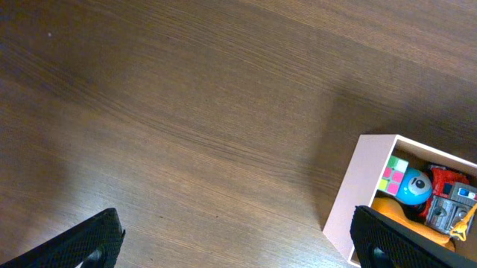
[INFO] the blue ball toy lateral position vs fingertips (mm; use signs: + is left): -270
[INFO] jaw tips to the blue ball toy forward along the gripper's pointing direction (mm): 222
